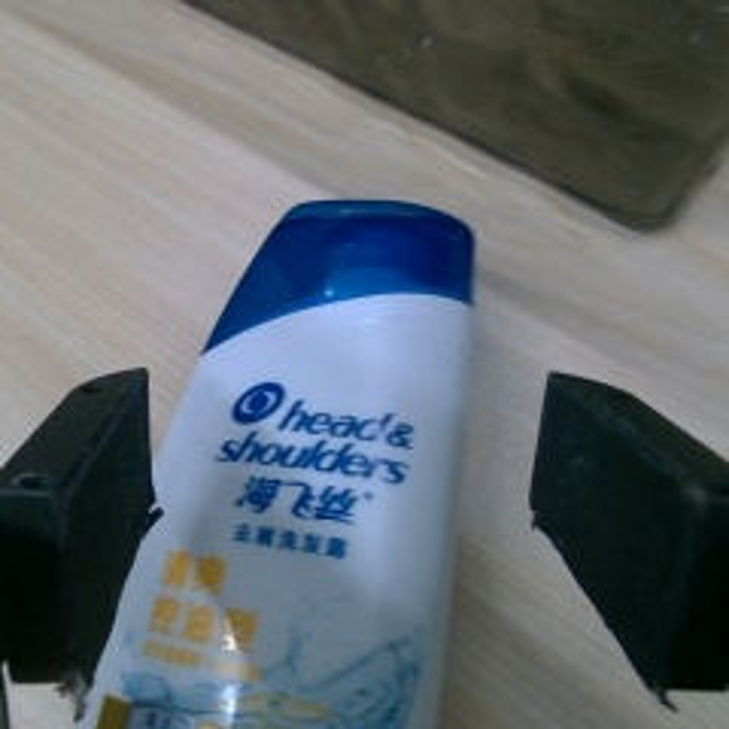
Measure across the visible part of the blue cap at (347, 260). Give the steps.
True span ≈ 4.8 cm
Endpoints: (245, 278), (472, 238)
Span in the image = sqrt((472 - 245)^2 + (278 - 238)^2) = 230 px
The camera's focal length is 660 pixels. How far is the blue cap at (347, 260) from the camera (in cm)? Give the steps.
Depth = focal length * true span / span in the image = 660 * 4.8 / 230 = 13.8 cm
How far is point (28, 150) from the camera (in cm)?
19.5
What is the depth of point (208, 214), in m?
0.18
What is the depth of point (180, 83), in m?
0.20
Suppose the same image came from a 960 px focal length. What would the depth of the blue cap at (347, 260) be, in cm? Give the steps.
Depth = focal length * true span / span in the image = 960 * 4.8 / 230 = 20.0 cm
